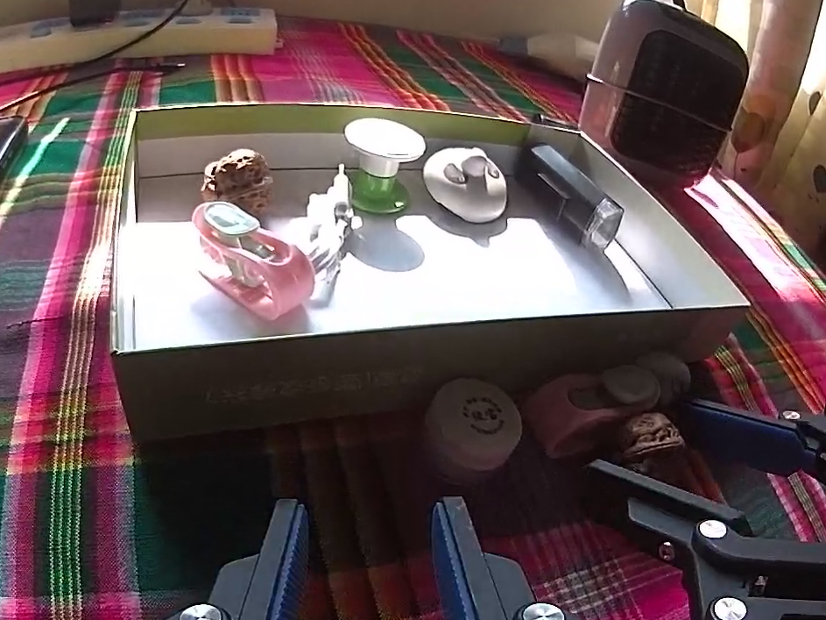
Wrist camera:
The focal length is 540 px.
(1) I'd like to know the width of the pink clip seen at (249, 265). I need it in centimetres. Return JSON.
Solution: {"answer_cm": 2.5}
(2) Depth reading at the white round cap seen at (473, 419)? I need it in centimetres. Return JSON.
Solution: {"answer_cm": 14.5}
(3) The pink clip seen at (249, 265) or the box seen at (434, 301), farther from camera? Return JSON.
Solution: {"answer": "box"}
